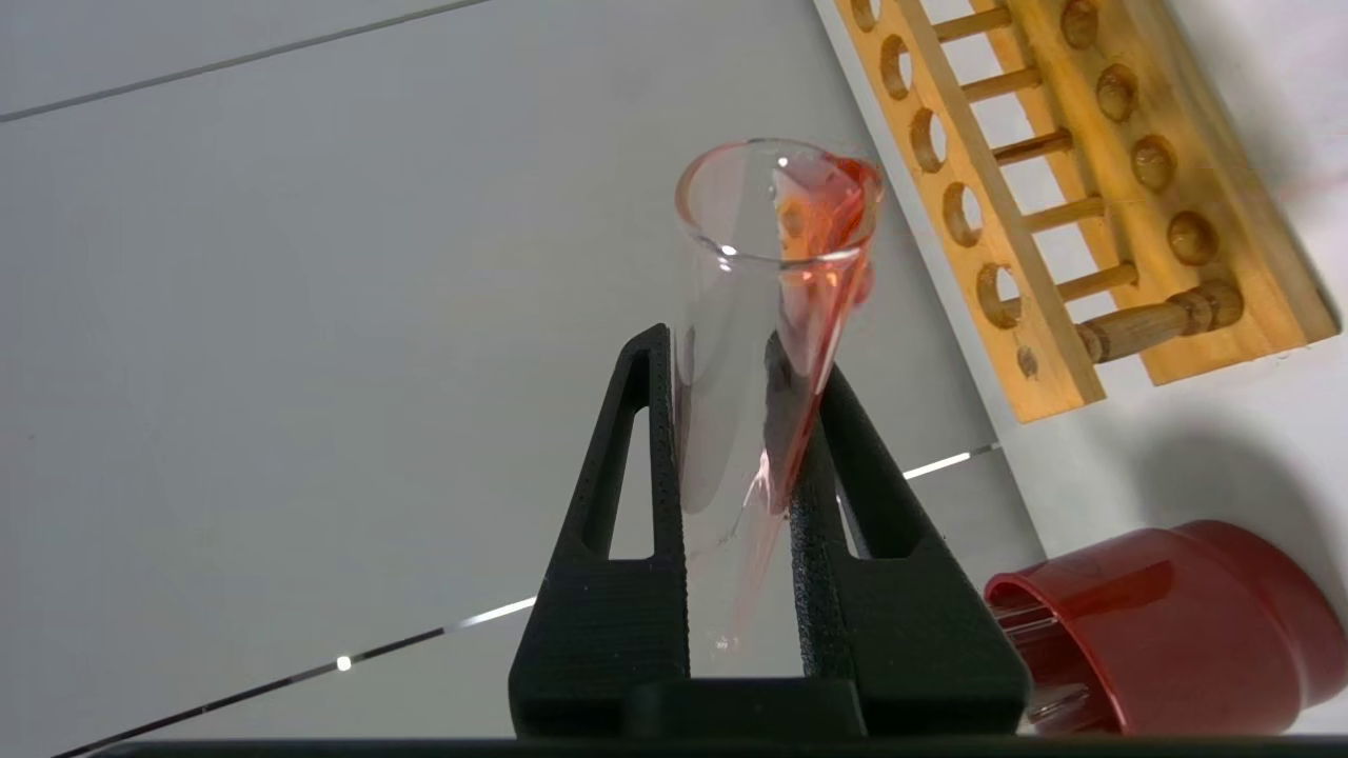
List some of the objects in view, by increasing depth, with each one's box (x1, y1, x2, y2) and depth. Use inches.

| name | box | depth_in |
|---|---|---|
| red cup | [985, 521, 1348, 735] | 9.1 |
| wooden test tube rack | [835, 0, 1337, 421] | 12.4 |

